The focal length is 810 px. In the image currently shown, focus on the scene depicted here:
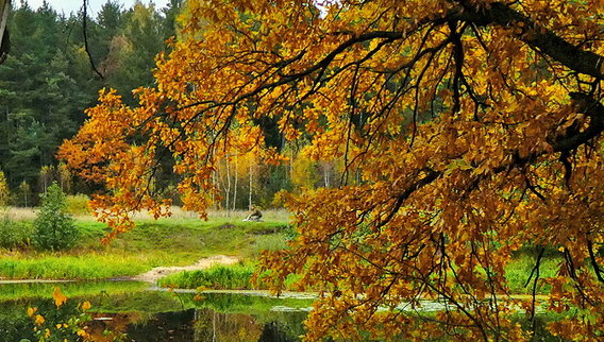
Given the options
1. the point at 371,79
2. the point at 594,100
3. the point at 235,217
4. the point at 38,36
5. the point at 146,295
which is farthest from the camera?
the point at 38,36

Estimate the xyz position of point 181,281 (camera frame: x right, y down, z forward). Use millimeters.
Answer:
(-3826, 3518, 25652)

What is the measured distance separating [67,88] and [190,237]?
71.8 ft

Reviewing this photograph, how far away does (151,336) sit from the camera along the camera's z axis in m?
16.2

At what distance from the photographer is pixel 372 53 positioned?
844 cm

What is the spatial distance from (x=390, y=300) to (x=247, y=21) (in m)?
4.05

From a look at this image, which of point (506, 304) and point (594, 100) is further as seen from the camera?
point (506, 304)

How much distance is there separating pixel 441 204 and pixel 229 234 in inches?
1158

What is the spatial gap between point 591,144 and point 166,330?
11.5 meters

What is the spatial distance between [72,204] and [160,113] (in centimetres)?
3229

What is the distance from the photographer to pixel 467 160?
719 cm

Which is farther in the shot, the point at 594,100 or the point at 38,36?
the point at 38,36

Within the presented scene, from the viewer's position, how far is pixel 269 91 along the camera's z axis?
351 inches

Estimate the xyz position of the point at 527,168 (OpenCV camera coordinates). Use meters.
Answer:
(2.00, -0.02, 7.25)

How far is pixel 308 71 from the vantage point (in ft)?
27.3

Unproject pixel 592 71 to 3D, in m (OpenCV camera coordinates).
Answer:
(2.47, -0.85, 6.95)

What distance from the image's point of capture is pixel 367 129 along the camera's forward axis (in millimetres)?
8845

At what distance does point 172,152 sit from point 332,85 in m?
2.06

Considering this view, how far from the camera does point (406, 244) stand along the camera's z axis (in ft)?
25.8

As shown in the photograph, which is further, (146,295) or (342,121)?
(146,295)

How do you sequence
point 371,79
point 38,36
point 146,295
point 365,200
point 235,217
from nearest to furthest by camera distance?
point 365,200 < point 371,79 < point 146,295 < point 235,217 < point 38,36

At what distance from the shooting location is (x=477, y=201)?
23.0 ft

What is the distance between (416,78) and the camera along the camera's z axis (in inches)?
379
